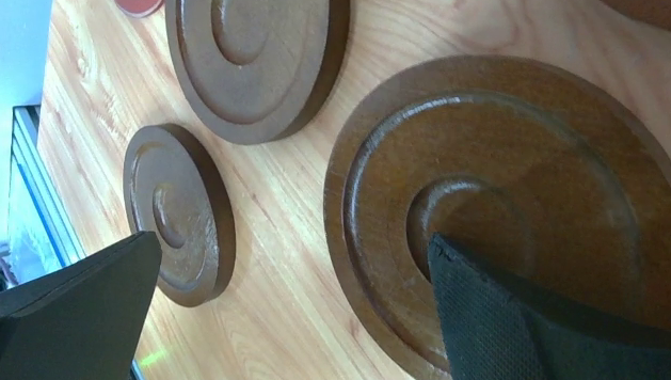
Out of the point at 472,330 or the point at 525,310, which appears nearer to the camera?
the point at 525,310

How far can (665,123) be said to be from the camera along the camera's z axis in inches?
4.29

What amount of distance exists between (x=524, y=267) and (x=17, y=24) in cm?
46.7

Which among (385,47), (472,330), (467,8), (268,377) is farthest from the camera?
(268,377)

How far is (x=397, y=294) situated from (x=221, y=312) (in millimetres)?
140

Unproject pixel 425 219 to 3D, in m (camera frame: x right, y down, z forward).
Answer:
(0.029, 0.009, 0.151)

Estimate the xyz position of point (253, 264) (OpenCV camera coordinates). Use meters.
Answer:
(-0.042, 0.038, 0.233)

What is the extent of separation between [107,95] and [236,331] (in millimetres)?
189

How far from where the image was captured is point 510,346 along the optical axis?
0.089 metres

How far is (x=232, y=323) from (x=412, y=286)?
139 millimetres

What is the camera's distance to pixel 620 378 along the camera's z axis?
0.192ft

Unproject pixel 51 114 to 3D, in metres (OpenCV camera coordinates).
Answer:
(-0.262, -0.069, 0.404)

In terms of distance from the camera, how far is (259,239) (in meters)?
0.225

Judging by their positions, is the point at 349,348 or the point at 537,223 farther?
the point at 349,348

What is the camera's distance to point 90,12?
0.305 metres

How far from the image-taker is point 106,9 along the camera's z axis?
0.288 m

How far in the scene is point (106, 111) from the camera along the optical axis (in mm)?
319

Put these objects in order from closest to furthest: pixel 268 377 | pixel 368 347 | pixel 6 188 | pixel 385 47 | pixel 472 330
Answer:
pixel 472 330, pixel 385 47, pixel 368 347, pixel 268 377, pixel 6 188

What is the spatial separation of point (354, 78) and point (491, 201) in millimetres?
65

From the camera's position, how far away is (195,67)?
8.47 inches

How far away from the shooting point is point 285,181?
0.203 metres

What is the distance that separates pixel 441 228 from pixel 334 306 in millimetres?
72
